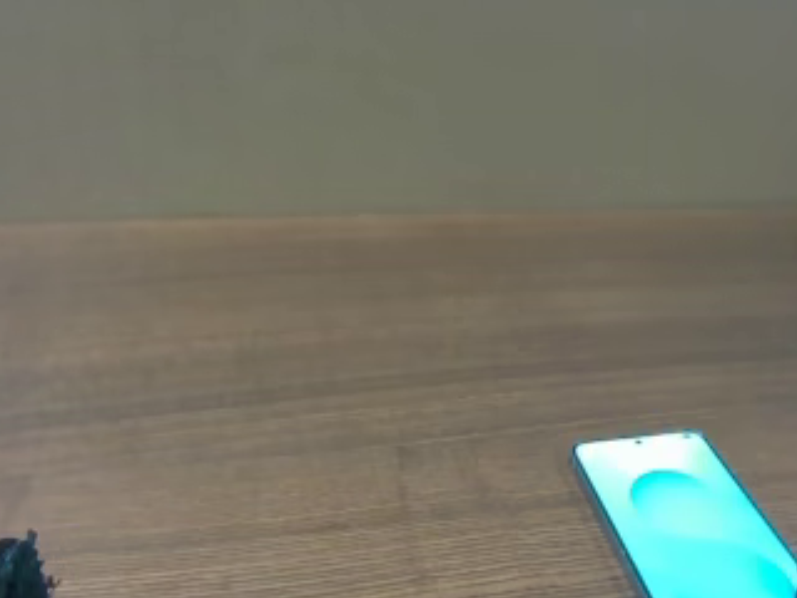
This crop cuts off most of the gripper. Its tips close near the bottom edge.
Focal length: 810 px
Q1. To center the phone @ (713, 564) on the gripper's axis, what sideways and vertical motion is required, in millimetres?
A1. right by 111 mm, down by 166 mm

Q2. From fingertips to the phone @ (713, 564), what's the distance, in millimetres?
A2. 265 mm

